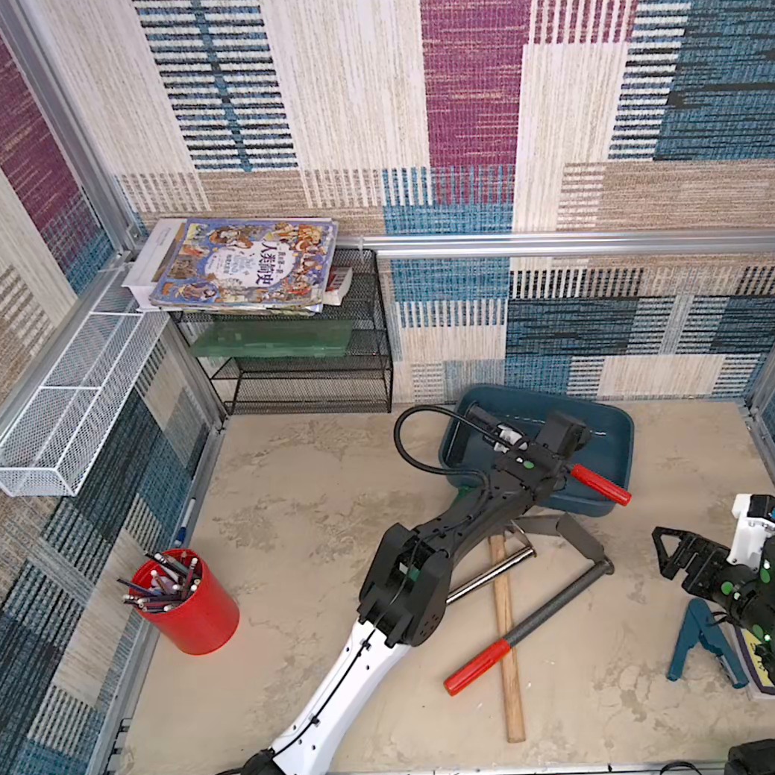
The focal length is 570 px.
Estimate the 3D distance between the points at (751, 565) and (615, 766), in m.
0.355
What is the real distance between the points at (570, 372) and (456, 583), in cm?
53.2
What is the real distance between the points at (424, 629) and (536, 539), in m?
0.402
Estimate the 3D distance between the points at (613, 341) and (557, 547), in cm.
44.6
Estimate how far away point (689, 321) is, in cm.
112.1
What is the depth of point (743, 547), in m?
0.678
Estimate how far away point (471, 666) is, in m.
0.837
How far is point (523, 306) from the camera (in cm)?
108.8
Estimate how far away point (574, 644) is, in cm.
91.9
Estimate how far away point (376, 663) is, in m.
0.663
